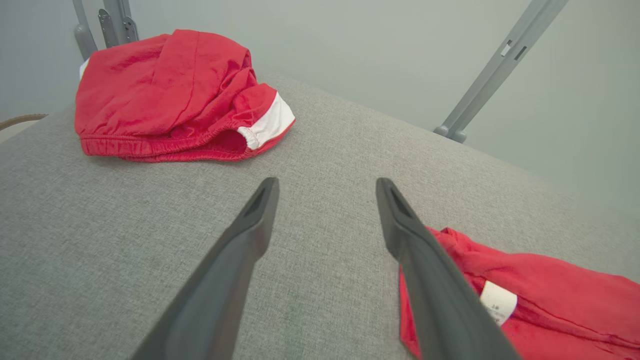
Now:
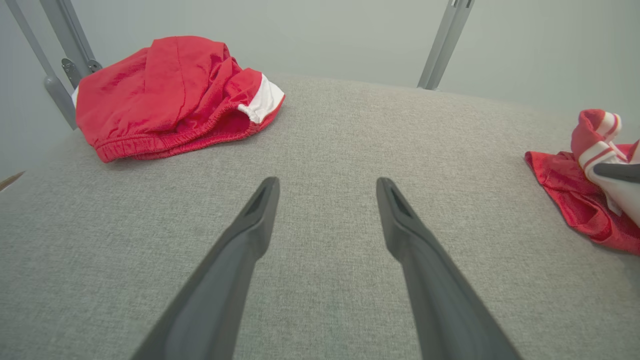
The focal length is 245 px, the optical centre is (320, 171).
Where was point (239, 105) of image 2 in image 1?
[240, 127]
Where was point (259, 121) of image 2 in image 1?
[257, 146]
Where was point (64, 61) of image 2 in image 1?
[101, 11]
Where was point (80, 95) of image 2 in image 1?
[88, 68]
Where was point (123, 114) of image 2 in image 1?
[118, 107]
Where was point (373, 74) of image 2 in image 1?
[401, 101]
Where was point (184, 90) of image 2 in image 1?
[191, 92]
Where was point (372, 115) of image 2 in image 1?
[381, 163]
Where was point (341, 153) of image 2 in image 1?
[334, 203]
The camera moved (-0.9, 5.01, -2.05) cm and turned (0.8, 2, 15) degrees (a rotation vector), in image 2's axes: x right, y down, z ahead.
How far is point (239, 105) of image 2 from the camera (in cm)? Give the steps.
In image 1: (240, 127)
Lens distortion: small
Without the rotation = (240, 127) rotated by (-0.8, -2, -15) degrees = (222, 153)
Parallax in y = 153 - 105 = 48 px
Pixels from centre = 153 - 171 = -18 px
Depth = (focal length * move down - pixels from centre * move ahead) / parallax = (245 * 5.01 - (-18) * (-2.05)) / 48 = (1227.45 - 36.9) / 48 = 1190.55 / 48 = 24.8 cm
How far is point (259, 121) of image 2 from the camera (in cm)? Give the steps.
In image 1: (257, 146)
Lens distortion: small
Without the rotation = (257, 146) rotated by (-0.8, -2, -15) degrees = (244, 168)
Parallax in y = 168 - 121 = 47 px
Pixels from centre = 168 - 171 = -3 px
Depth = (focal length * move down - pixels from centre * move ahead) / parallax = (245 * 5.01 - (-3) * (-2.05)) / 47 = (1227.45 - 6.15) / 47 = 1221.3 / 47 = 26.0 cm
